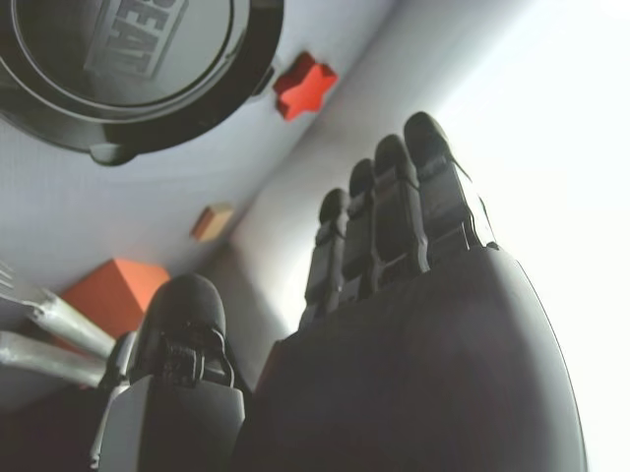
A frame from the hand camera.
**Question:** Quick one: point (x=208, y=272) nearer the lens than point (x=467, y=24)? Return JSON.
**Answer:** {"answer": false}

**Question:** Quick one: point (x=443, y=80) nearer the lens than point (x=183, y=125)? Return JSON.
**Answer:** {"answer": false}

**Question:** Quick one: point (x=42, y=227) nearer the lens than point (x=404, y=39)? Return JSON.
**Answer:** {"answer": true}

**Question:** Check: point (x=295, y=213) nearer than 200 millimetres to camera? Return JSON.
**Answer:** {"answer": false}

